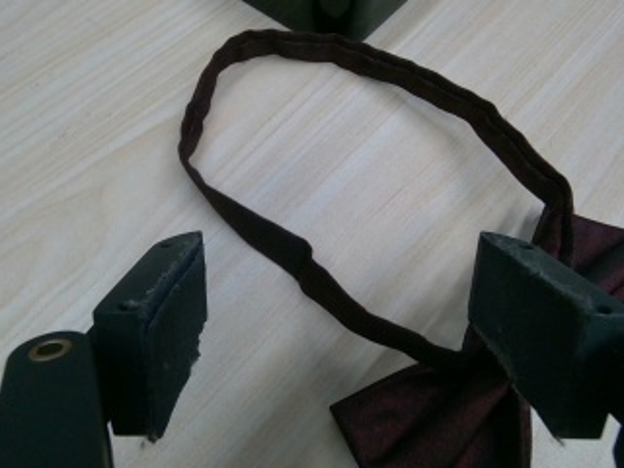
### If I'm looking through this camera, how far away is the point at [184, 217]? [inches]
Estimated at 6.3 inches.

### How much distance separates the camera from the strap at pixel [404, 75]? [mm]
Roughly 181 millimeters from the viewpoint.

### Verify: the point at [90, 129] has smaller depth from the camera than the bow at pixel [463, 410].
No.

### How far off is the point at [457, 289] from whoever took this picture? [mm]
Approximately 152 millimeters.

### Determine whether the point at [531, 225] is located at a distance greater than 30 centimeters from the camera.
No.

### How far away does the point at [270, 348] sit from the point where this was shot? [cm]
It's about 14.2 centimeters away.

